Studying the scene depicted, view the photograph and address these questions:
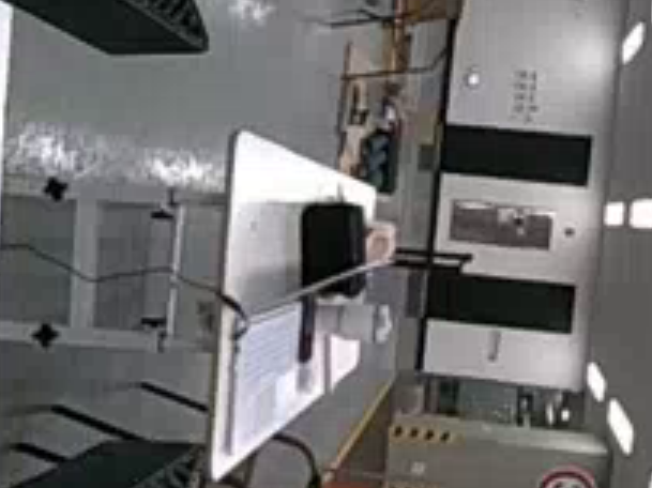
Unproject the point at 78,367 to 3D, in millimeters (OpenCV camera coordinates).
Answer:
(-686, 353, 2139)

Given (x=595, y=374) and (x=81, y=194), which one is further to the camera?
(x=595, y=374)

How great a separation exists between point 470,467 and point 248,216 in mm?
7295

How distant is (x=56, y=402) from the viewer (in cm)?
204.4

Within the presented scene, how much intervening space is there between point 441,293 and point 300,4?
280.21 inches

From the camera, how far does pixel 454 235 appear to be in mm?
10199

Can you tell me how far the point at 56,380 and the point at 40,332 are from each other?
720 millimetres

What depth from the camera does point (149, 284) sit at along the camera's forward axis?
7.975 feet

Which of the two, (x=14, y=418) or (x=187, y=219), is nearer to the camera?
(x=14, y=418)

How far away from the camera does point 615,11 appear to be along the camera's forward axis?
363.64 inches

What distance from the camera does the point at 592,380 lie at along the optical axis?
905.2cm

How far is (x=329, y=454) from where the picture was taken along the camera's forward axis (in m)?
5.82

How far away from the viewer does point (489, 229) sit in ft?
32.94

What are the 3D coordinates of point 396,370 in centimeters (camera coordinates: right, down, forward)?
(95.8, 168.7, 922.5)

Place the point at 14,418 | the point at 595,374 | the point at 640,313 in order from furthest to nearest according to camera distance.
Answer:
the point at 595,374
the point at 640,313
the point at 14,418

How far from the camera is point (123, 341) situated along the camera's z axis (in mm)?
1354

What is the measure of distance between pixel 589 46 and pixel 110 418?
899.4 cm

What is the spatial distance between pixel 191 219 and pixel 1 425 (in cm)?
100.2

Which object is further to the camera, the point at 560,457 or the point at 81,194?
the point at 560,457

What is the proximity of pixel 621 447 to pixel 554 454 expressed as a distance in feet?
2.89

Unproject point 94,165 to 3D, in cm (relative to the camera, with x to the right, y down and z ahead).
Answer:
(-64.9, -22.7, 216.4)

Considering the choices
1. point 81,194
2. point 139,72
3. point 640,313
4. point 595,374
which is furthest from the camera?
point 595,374

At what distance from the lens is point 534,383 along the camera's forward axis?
386.16 inches
